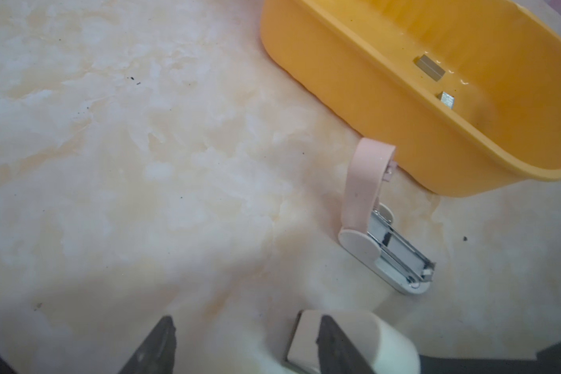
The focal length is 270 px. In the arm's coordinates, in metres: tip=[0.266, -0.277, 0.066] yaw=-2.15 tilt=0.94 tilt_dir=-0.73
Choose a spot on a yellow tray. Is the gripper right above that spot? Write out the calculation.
Yellow tray: at (327, 61)
Where the gripper would land: (220, 328)
Error right in the image ≈ 0.064 m
Error up in the image ≈ 0.154 m
Image right, in the arm's axes = (cos(yaw), sin(yaw)) = (cos(-2.15), sin(-2.15)) = (-0.547, -0.837)
Image up, in the arm's axes = (-sin(yaw), cos(yaw)) = (0.837, -0.547)
Move = error right × image right + error up × image up = 0.064 × (-0.547, -0.837) + 0.154 × (0.837, -0.547) = (0.094, -0.138) m
New position = tip + move = (0.266, -0.277) + (0.094, -0.138) = (0.360, -0.415) m
Length of the move = √(0.094² + (-0.138)²) = 0.167 m
Lined up (within 0.02 m)? 0.167 ≥ 0.02, so no
